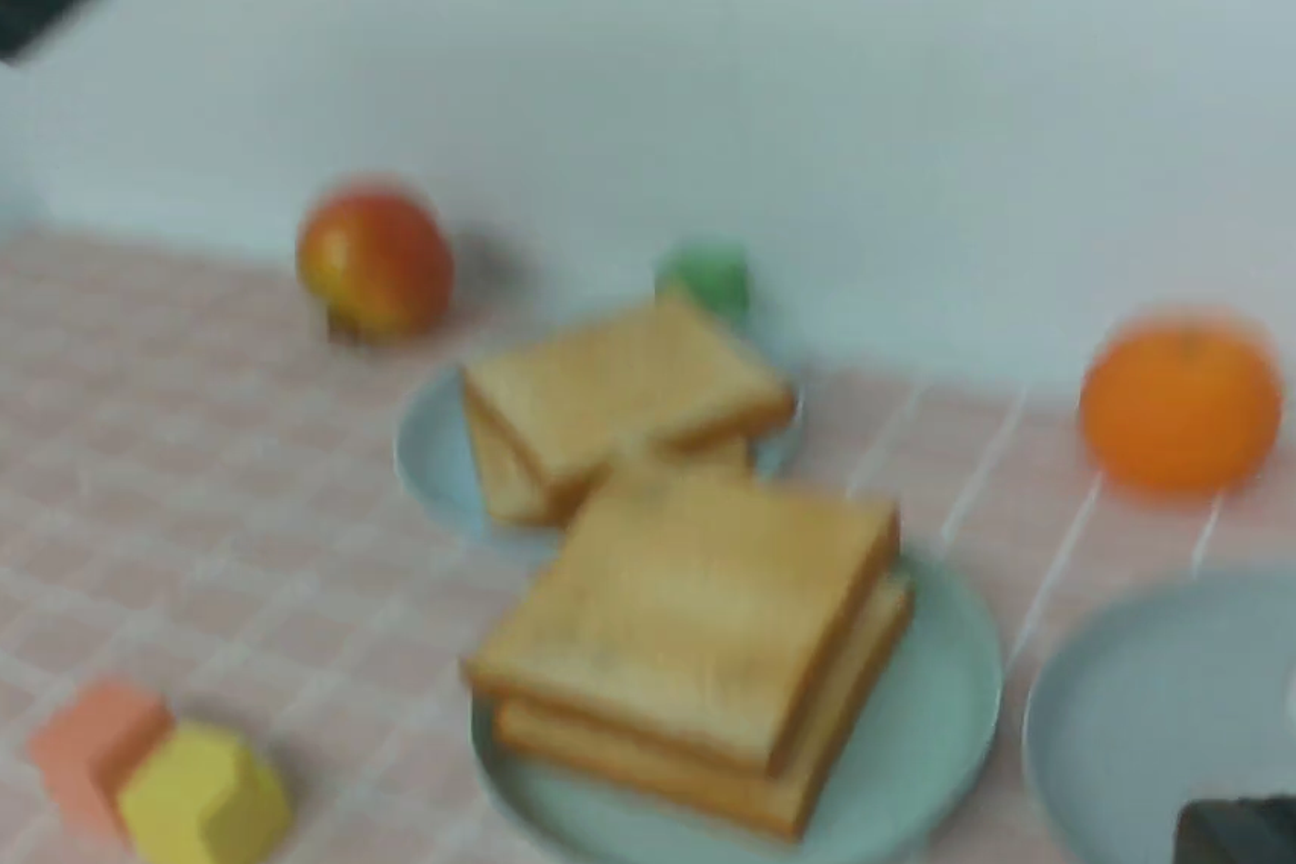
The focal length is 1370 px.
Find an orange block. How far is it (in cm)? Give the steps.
Position in the image: (93, 743)
Endpoints: (65, 819), (122, 681)
Span in the image = sqrt((122 - 65)^2 + (819 - 681)^2) = 149 px
Actual span ≈ 5.1 cm
Distance from the camera = focal length * actual span / span in the image = 1370 * 5.1 / 149 = 46.9 cm
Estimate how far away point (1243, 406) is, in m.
0.542
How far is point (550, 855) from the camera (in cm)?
44.8
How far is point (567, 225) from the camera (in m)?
0.742
